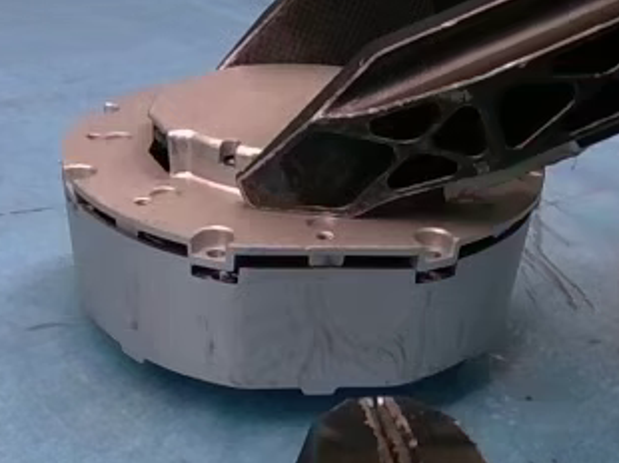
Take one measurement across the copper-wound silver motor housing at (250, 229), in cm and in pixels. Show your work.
Real size ≈ 8.2 cm
Edges: (70, 229), (526, 229)
Size in pixels = 526 - 70 = 456 px
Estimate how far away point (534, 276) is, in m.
0.199
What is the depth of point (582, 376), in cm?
16.4
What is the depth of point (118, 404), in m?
0.145
